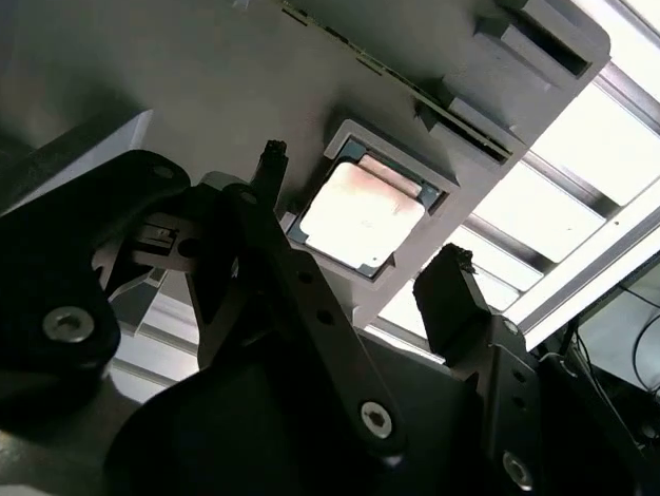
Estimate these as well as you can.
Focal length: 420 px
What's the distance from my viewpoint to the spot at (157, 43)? 15.4 centimetres or so.
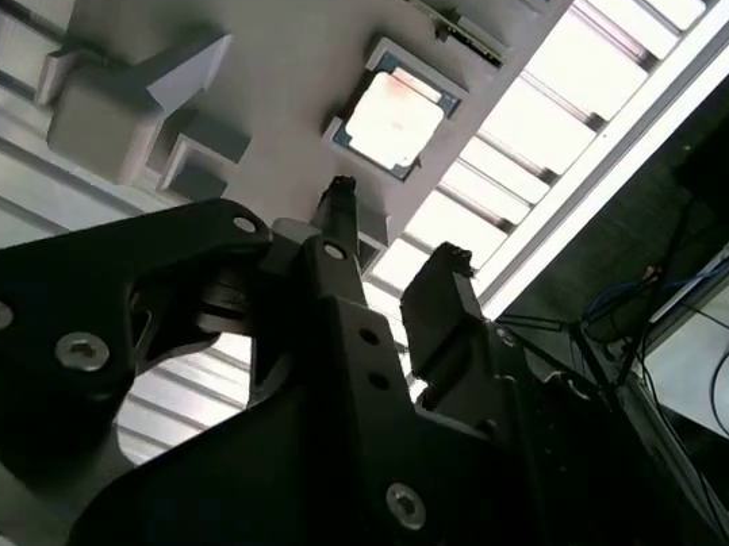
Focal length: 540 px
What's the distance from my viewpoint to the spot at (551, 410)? 10.0 centimetres or so.
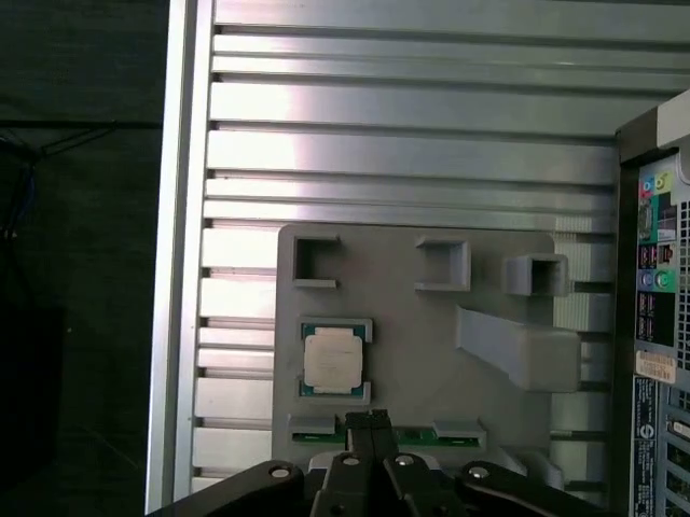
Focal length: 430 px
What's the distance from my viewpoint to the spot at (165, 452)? 33.8 centimetres or so.
